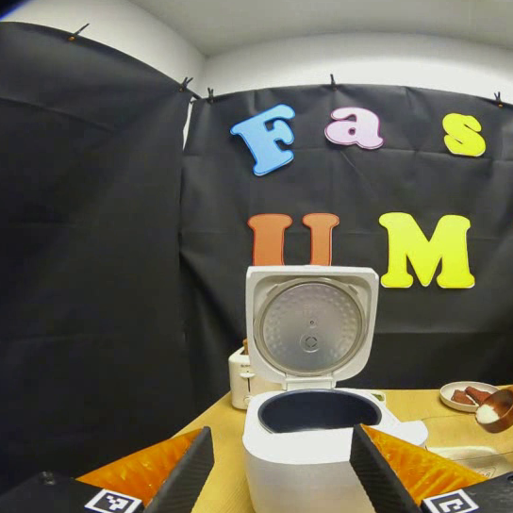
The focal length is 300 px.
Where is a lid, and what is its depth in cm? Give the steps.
Location: (309, 302)
Edges: (247, 327), (373, 327)
Span in the image = 373 - 247 = 126 px
True span ~ 21.6 cm
Distance from the camera = focal length * true span / span in the image = 300 * 21.6 / 126 = 51.4 cm
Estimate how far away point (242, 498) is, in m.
0.361
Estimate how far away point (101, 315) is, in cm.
73.6
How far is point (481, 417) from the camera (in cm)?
33.8
